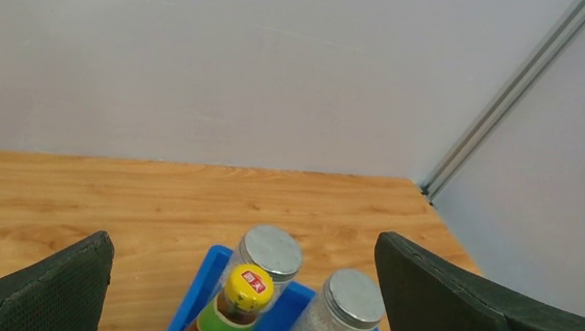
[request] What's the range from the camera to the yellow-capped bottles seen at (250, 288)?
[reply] Around 0.299 metres
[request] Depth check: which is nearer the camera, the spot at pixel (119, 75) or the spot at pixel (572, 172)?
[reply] The spot at pixel (119, 75)
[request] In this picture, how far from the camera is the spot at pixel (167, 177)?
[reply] Around 0.631 metres
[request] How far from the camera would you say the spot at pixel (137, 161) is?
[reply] Around 0.632 metres
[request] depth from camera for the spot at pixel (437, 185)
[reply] Around 0.962 metres
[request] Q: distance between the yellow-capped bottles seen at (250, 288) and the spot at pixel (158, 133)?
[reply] Around 0.379 metres
